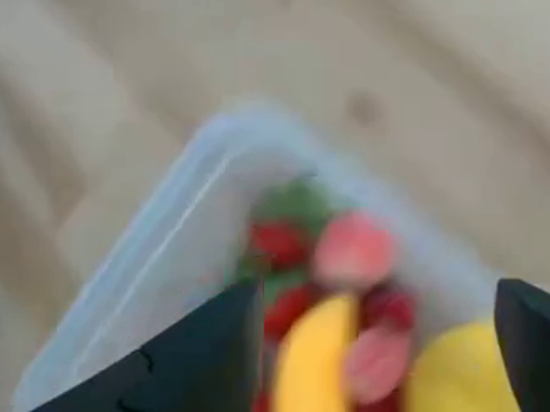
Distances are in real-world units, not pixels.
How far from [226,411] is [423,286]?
17.6cm

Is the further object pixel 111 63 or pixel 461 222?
pixel 111 63

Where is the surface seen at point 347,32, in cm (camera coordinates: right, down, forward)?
(3.7, -8.6, 27.2)

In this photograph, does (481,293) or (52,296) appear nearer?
(481,293)

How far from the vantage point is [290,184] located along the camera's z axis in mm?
251

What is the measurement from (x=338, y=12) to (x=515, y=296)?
21.4 cm

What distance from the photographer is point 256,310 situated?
9.5 centimetres

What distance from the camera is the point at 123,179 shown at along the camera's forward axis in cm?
31.5

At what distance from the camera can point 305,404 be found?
0.721 ft

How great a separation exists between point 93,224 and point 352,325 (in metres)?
0.166

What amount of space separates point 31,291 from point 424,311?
0.225m

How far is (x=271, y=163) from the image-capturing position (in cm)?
23.7

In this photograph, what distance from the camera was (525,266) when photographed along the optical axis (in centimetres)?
22.4

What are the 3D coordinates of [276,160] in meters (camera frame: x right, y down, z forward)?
(0.002, -0.019, 0.234)

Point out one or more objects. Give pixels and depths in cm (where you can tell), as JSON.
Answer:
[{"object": "lemon", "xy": [458, 397], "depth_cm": 20.7}, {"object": "banana", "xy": [313, 406], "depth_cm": 21.9}, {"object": "tupperware", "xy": [152, 325]}]

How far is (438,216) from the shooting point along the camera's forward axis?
240 millimetres

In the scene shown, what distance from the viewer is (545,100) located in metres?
0.226

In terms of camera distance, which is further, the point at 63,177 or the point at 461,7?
the point at 63,177
